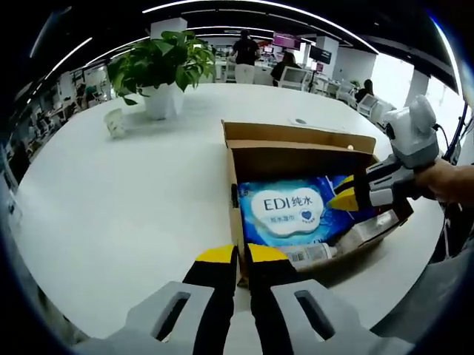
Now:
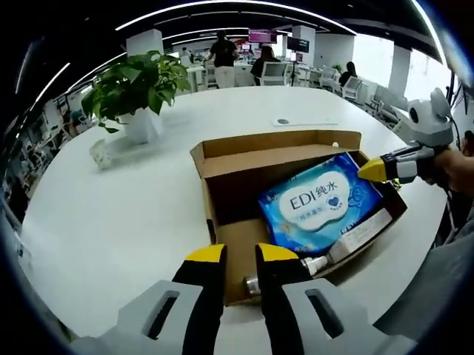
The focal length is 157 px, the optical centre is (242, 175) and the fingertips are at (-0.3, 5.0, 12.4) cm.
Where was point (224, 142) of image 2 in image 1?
[245, 126]
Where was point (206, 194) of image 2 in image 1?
[231, 163]
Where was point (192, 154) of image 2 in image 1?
[222, 125]
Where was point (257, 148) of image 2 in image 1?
[276, 138]
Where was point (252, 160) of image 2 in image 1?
[274, 144]
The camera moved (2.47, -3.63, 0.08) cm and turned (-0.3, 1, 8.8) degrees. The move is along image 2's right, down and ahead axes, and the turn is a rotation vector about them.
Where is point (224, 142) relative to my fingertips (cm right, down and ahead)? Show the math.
In image 1: (245, 126)
Lens distortion: small
Without the rotation = (245, 126) rotated by (0.3, -1, -8.8) degrees = (235, 125)
Parallax in y = 125 - 142 = -17 px
Pixels from centre = 125 - 175 = -50 px
Depth = (focal length * move down - pixels from centre * move ahead) / parallax = (157 * (-3.63) - (-50) * 0.08) / (-17) = (-569.91 - (-4)) / (-17) = -565.91 / (-17) = 33.3 cm
Right of the camera ≈ -3.8 cm
Down from the camera ≈ -7.3 cm
Offset = (right, down, depth) - fingertips = (-3.8, -7.3, 33.3) - (-0.3, 5.0, 12.4) = (-3.5, -12.3, 20.9) cm
Between the fingers? no
